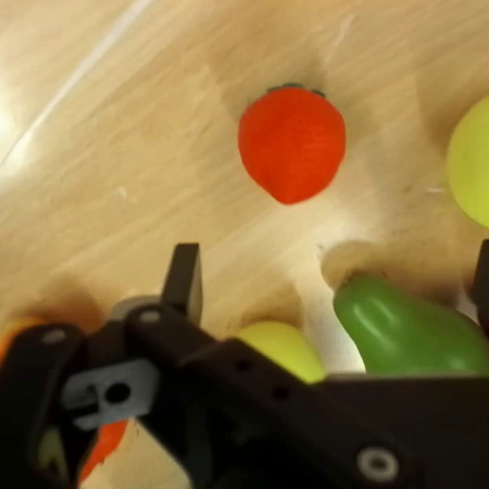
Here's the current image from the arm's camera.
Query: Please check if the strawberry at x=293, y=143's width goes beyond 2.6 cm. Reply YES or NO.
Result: YES
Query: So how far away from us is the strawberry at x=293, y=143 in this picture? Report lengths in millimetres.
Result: The camera is 186 mm from the strawberry at x=293, y=143.
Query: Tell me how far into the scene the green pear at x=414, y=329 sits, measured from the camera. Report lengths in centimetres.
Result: It's about 24.0 cm away.
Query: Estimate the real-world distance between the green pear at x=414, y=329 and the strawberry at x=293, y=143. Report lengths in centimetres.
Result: Around 11.3 cm, point to point.
